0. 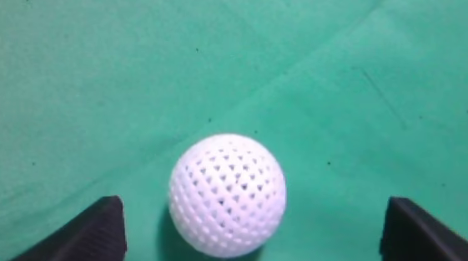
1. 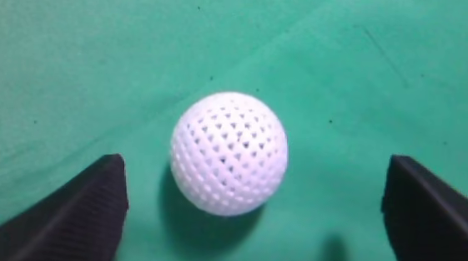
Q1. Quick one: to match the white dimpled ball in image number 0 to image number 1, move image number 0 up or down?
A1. up

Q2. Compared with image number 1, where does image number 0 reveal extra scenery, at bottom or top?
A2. top

